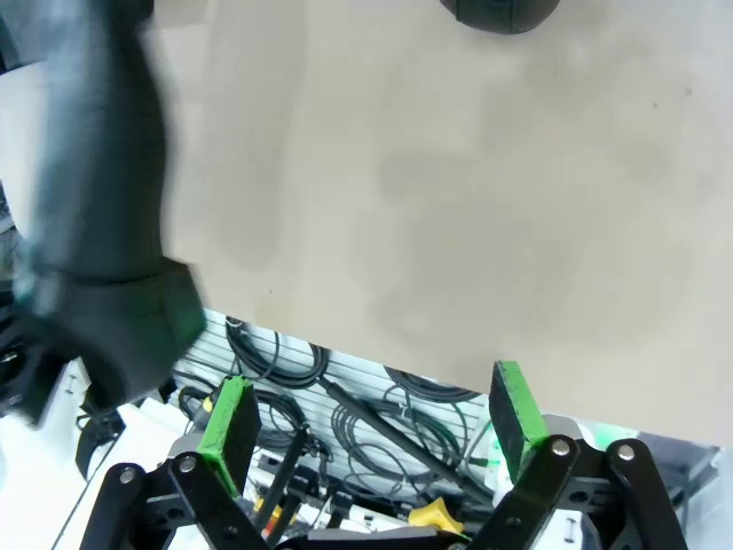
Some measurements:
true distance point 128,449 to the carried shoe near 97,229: 273.5 cm
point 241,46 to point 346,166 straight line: 12.5 cm
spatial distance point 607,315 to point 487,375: 12.0 cm
